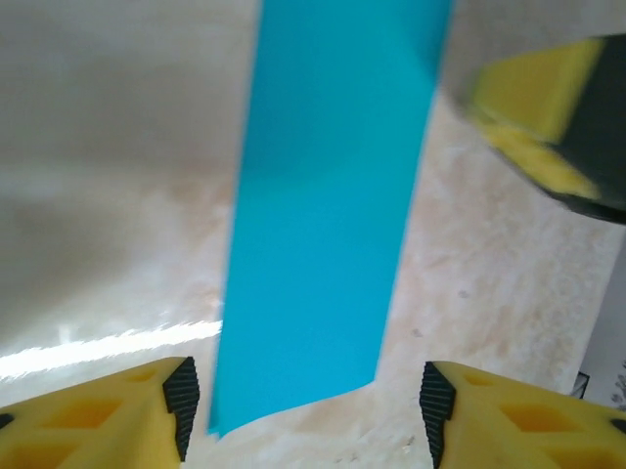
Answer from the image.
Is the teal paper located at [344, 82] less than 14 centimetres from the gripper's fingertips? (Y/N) Y
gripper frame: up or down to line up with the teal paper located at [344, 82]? up
